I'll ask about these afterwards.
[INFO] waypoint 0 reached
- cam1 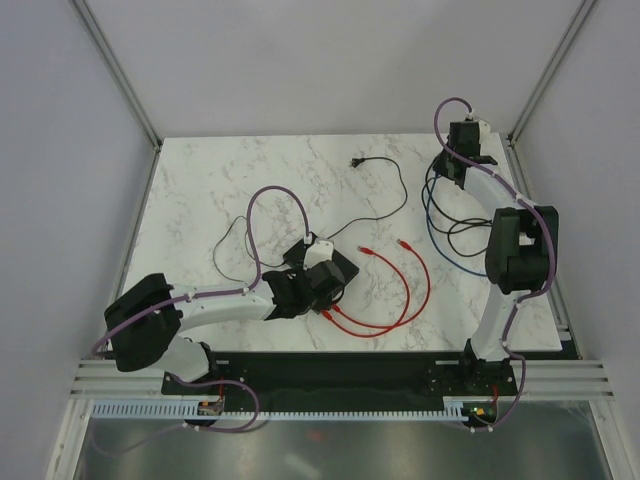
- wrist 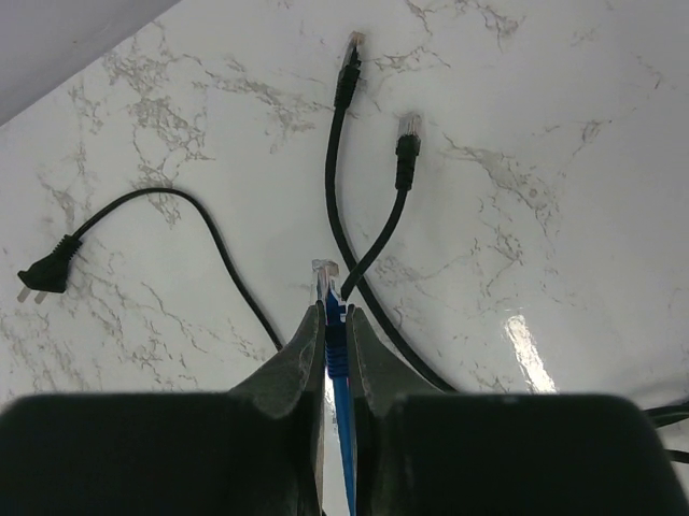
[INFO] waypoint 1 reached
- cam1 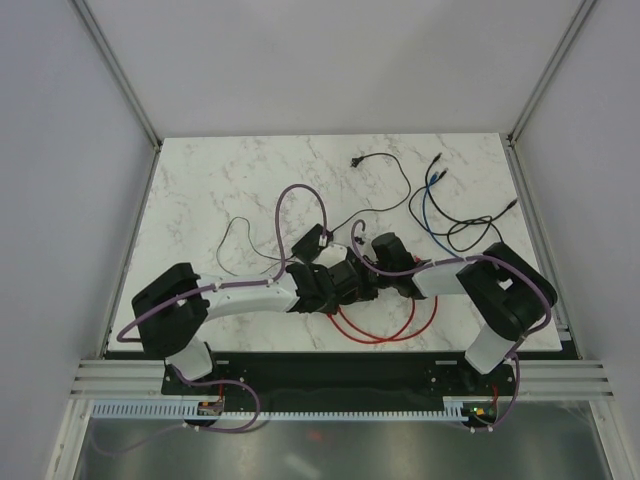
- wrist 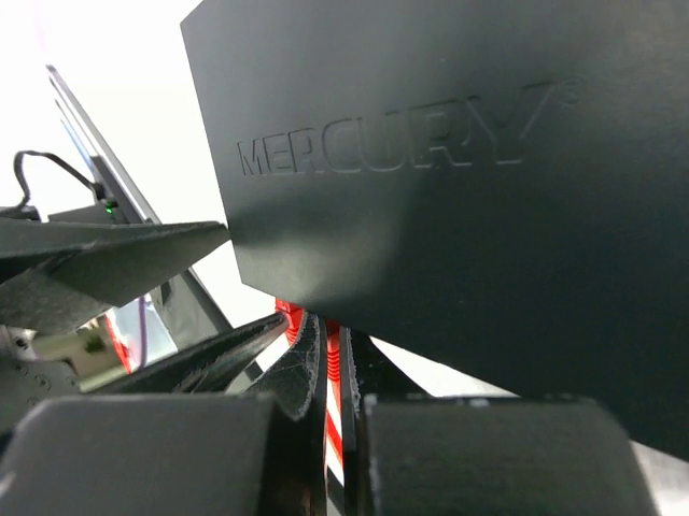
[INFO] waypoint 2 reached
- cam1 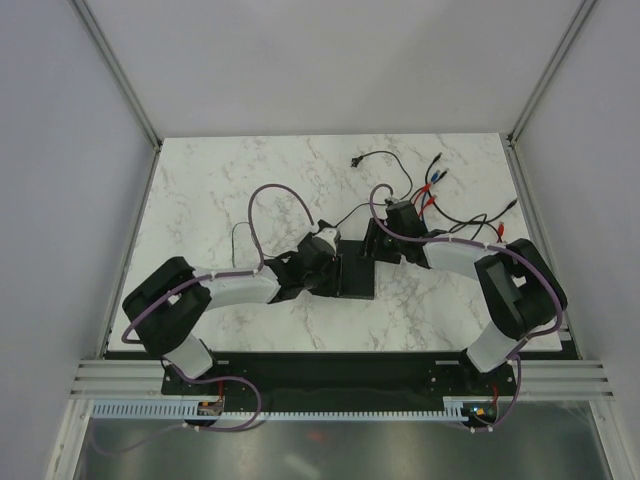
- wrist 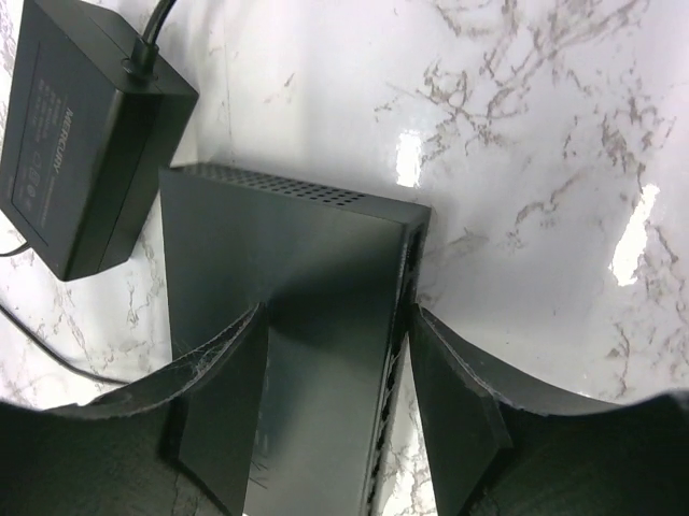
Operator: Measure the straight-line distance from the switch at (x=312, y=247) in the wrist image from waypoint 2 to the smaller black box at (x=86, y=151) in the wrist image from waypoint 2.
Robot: Straight line: 9.7 cm.
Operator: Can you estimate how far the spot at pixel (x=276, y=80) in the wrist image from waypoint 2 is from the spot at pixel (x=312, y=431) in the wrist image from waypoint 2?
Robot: Somewhere around 13.2 cm.
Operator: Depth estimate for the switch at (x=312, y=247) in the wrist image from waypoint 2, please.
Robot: Roughly 13.7 cm.
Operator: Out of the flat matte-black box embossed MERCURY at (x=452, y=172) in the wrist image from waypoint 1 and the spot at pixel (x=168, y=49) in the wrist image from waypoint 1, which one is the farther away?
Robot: I'd go with the spot at pixel (x=168, y=49) in the wrist image from waypoint 1.
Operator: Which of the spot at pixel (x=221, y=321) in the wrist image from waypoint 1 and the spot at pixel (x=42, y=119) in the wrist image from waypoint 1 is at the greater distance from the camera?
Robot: It would be the spot at pixel (x=42, y=119) in the wrist image from waypoint 1.
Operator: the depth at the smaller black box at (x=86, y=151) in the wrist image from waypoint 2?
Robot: 15.8 cm, roughly.
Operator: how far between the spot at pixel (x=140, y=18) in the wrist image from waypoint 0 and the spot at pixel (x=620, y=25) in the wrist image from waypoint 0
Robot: It's about 30.1 cm.
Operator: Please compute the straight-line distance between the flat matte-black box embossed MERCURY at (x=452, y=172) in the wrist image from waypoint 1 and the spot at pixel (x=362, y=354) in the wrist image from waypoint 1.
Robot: That's roughly 4.6 cm.
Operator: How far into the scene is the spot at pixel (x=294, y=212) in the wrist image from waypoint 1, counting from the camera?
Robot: Its depth is about 12.1 cm.
